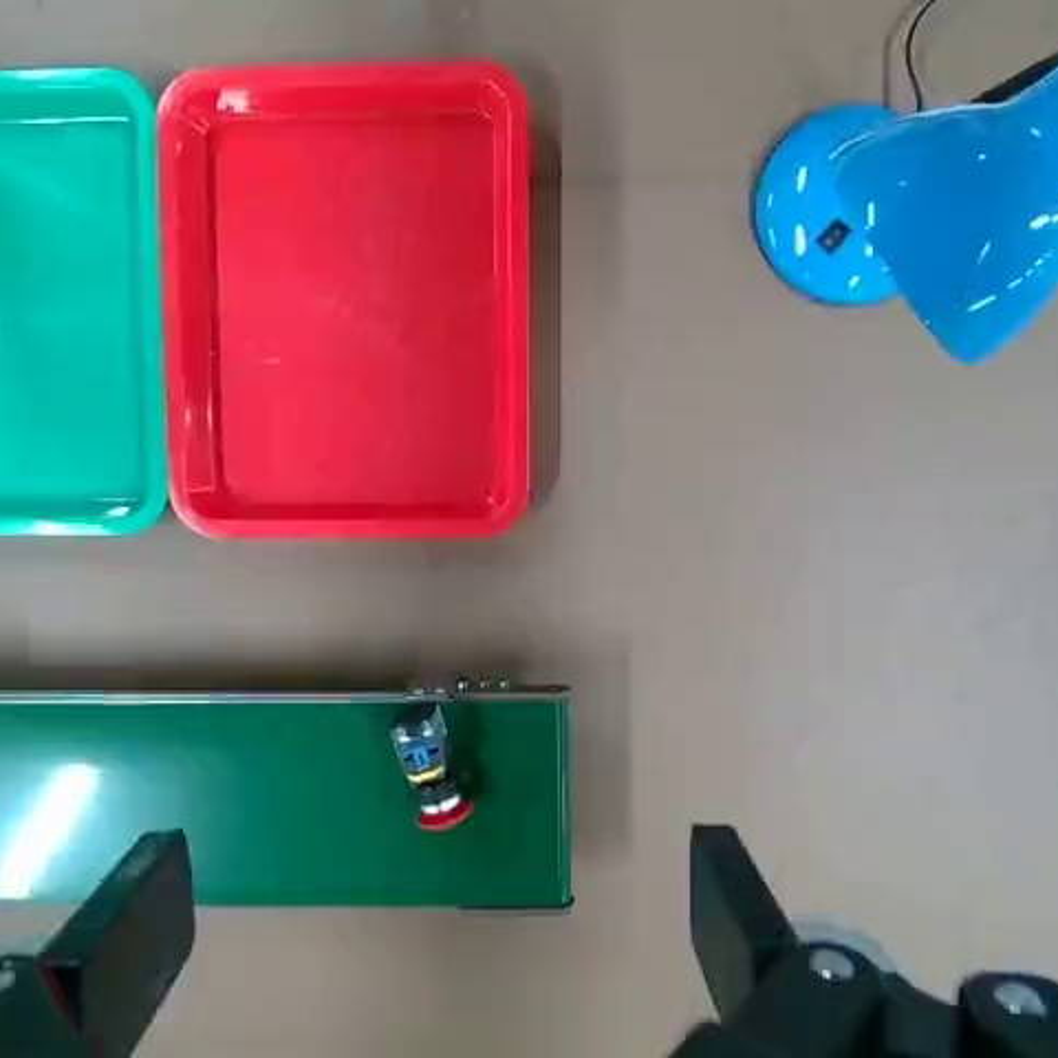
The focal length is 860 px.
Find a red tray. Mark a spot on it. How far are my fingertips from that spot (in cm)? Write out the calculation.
Where the fingertips would meet: at (447, 831), depth: about 15.6 cm
Red tray: at (347, 203), depth: about 62.4 cm
Ahead = object depth - fingertip depth = 62.4 - 15.6 = 46.8 cm
Right of the fingertips: about -10.0 cm
Down from the fingertips: about -29.6 cm
Total distance = sqrt(ahead^2 + right^2 + down^2) = sqrt(46.8^2 + (-10.0)^2 + (-29.6)^2) = 56.3 cm
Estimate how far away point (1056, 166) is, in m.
0.314
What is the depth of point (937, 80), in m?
0.603
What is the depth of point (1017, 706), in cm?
64.0
